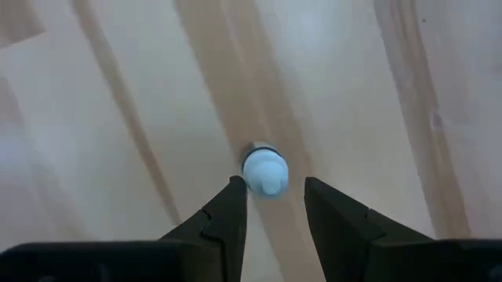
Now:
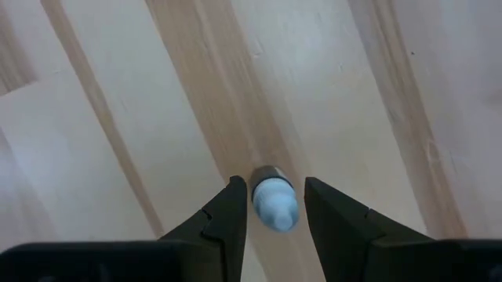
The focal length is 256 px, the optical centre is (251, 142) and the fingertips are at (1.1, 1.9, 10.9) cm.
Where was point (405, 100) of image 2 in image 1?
[413, 70]
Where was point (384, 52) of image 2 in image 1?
[395, 19]
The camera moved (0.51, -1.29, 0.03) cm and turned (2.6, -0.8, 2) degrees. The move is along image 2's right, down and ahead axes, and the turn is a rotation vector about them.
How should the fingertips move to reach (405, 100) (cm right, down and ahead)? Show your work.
In image 1: (413, 70)
Lens distortion: small
Without the rotation = (413, 70) rotated by (-2.6, 0.8, -2) degrees = (414, 76)
Disparity in y = 76 − 100 = -24 px
Pixels from centre = 76 − 142 = -66 px
Depth = (focal length × move down − pixels from centre × move ahead) ÷ disparity = (256 × (-1.29) − (-66) × 0.03) ÷ (-24) = (-330.24 − (-1.98)) ÷ (-24) = -328.26 ÷ (-24) = 13.7 cm
Right of the camera = (x − centre x) × depth ÷ focal length = (405 − 251) × 13.7 ÷ 256 = 8.2 cm
Down from the camera = (y − centre y) × depth ÷ focal length = (100 − 142) × 13.7 ÷ 256 = -2.2 cm
Offset = (right, down, depth) − fingertips = (8.2, -2.2, 13.7) − (1.1, 1.9, 10.9) = (7.1, -4.1, 2.8) cm
If I closed now, would that point be between the fingertips? no
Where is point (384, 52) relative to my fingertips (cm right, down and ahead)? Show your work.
In image 1: (395, 19)
Lens distortion: small
Without the rotation = (395, 19) rotated by (-2.6, 0.8, -2) degrees = (393, 27)
Disparity in y = 27 − 52 = -25 px
Pixels from centre = 27 − 142 = -115 px
Depth = (focal length × move down − pixels from centre × move ahead) ÷ disparity = (256 × (-1.29) − (-115) × 0.03) ÷ (-25) = (-330.24 − (-3.45)) ÷ (-25) = -326.79 ÷ (-25) = 13.1 cm
Right of the camera = (x − centre x) × depth ÷ focal length = (384 − 251) × 13.1 ÷ 256 = 6.8 cm
Down from the camera = (y − centre y) × depth ÷ focal length = (52 − 142) × 13.1 ÷ 256 = -4.6 cm
Offset = (right, down, depth) − fingertips = (6.8, -4.6, 13.1) − (1.1, 1.9, 10.9) = (5.7, -6.5, 2.2) cm
If I closed now, would that point be between the fingertips? no
